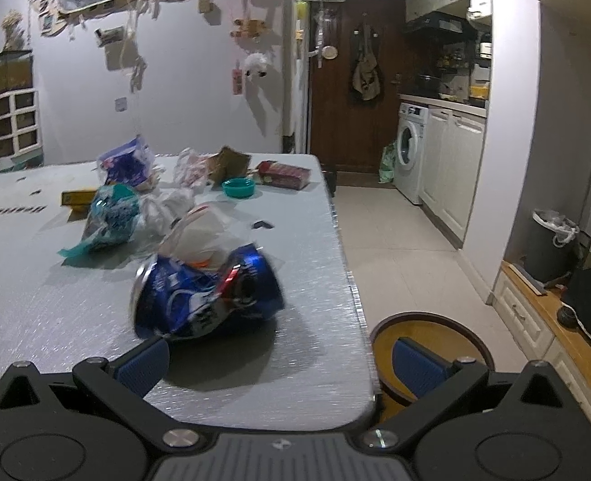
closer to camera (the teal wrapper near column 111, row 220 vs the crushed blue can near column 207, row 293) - the crushed blue can
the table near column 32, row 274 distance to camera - 29.1 centimetres
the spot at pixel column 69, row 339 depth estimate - 21.4 centimetres
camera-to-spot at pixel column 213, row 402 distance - 17.9 centimetres
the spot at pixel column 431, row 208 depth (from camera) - 238.0 centimetres
